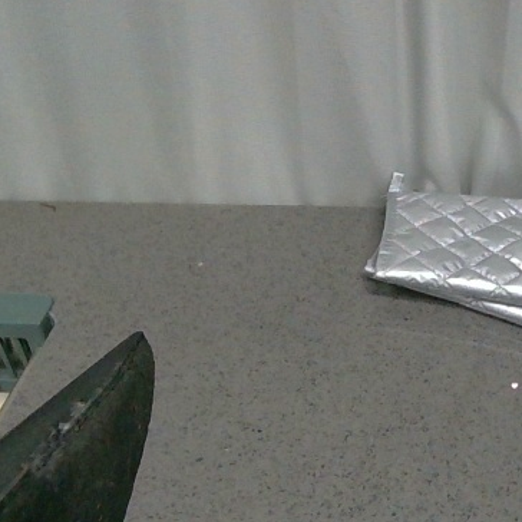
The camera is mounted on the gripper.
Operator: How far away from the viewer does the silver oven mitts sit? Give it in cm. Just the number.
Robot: 51.4
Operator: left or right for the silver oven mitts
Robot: right
